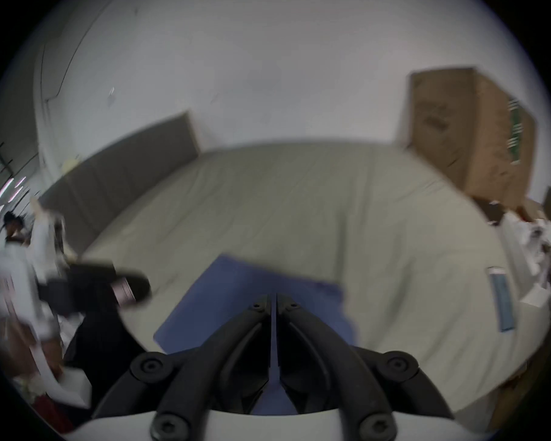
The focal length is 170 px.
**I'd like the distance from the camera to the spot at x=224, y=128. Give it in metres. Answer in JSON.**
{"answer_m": 1.119}

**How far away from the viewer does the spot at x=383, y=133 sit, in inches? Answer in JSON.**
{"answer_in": 32.0}

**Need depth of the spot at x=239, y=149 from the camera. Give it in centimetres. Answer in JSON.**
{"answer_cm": 89.9}

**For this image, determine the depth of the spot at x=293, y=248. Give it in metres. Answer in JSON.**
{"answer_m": 0.309}

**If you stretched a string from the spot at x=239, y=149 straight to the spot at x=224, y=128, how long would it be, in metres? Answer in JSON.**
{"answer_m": 0.398}

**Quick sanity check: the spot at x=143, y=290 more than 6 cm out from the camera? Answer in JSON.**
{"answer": true}

